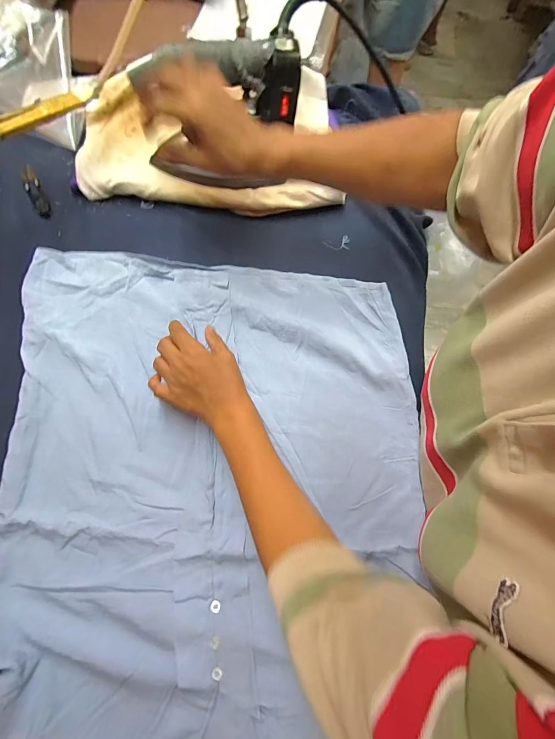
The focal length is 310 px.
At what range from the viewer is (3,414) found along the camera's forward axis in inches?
16.52

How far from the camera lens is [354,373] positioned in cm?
40.8

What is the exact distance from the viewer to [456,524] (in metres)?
0.241

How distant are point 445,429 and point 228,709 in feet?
1.161

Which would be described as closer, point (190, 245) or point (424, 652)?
point (424, 652)

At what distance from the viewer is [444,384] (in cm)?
28.4

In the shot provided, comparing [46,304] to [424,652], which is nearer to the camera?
[424,652]

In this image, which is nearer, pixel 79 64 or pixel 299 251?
pixel 299 251

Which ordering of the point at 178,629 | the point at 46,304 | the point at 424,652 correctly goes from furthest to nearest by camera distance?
the point at 46,304
the point at 178,629
the point at 424,652

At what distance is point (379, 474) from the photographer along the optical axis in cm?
37.8

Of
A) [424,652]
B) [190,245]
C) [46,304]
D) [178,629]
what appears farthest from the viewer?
[190,245]

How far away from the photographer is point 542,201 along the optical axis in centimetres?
19.7

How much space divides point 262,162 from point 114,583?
18.66 inches

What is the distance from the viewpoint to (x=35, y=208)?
0.466 metres

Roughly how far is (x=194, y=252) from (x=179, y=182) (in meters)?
0.093

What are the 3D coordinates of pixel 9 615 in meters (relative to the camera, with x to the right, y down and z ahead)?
(-0.279, 0.256, 0.326)

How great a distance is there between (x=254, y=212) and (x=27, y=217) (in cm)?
33.4

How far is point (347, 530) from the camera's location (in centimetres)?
36.0

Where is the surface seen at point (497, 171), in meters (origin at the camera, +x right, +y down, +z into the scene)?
(0.162, -0.147, 0.231)

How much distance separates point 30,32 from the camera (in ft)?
1.638

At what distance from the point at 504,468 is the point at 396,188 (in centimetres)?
27.1

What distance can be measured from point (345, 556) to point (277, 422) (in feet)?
0.579

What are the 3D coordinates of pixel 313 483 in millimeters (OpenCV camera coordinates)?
(43, 137, 375)
